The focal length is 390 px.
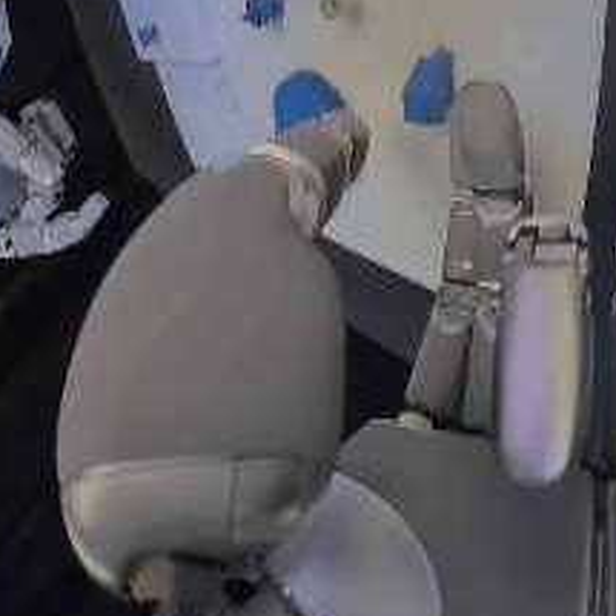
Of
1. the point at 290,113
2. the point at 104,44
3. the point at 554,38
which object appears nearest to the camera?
the point at 554,38

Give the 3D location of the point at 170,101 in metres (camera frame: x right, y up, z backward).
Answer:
(-0.145, 0.159, -0.359)

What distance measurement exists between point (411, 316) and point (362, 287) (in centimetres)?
4.7

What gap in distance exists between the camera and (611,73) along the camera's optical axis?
0.085 meters

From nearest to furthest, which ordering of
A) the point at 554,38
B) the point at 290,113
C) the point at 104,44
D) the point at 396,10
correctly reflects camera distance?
the point at 554,38 < the point at 396,10 < the point at 290,113 < the point at 104,44

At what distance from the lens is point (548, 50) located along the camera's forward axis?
0.096m

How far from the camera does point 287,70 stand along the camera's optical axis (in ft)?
0.657

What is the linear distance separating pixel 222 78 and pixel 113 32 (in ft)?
0.834

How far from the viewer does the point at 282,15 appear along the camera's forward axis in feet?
0.586

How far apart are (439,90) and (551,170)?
0.050 meters

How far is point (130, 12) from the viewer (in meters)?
0.285

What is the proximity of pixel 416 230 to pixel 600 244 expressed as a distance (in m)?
0.098

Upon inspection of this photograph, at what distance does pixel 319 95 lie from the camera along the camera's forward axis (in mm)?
180

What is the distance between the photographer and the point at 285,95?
0.196 m

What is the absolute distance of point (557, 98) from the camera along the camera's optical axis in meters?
0.104

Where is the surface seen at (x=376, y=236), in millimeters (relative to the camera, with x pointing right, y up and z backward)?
(42, 35, -232)

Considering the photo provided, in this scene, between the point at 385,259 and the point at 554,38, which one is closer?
the point at 554,38

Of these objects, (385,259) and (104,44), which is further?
(104,44)

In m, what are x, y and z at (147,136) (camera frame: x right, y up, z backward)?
(-0.226, 0.176, -0.490)

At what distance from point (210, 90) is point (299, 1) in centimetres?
13.9

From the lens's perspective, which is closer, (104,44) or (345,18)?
(345,18)

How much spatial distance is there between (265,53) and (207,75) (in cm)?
8.7

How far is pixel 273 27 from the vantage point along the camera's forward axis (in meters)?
0.188
